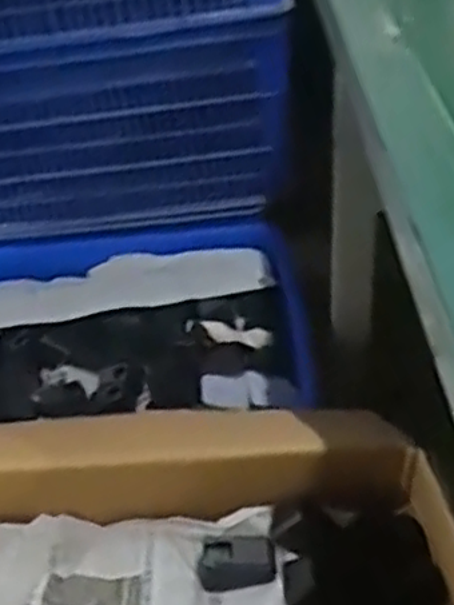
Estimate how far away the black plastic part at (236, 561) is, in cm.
74.1
